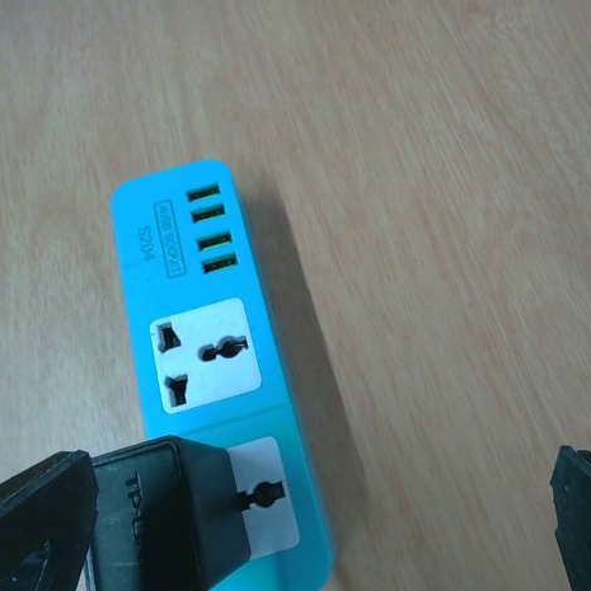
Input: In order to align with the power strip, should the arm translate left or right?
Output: left
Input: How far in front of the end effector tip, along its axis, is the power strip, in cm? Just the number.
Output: 6.6
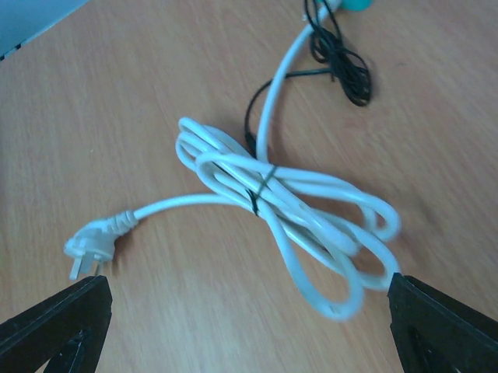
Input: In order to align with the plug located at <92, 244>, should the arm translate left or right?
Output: left
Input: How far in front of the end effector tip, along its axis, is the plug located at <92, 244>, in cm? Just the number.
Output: 10.8
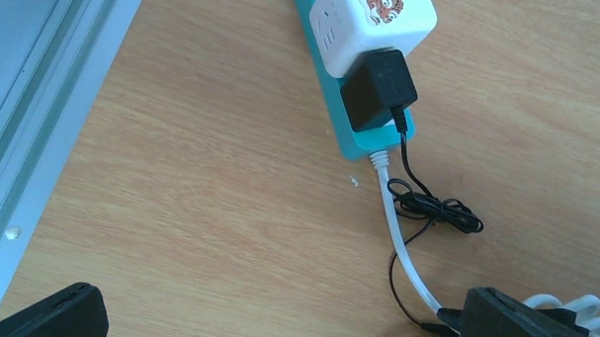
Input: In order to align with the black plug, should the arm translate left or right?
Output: right
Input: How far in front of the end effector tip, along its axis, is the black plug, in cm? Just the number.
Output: 15.5
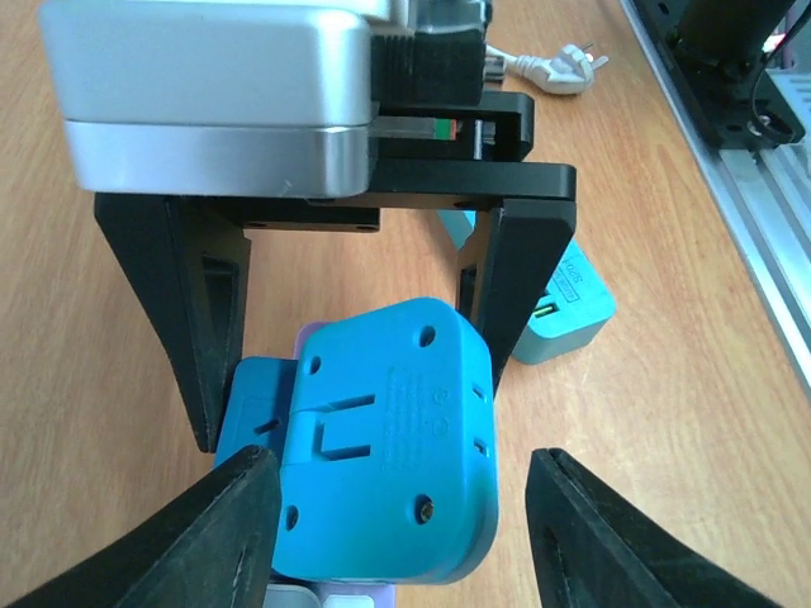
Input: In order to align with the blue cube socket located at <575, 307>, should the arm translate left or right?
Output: right
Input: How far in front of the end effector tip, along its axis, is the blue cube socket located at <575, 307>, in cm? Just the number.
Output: 14.7
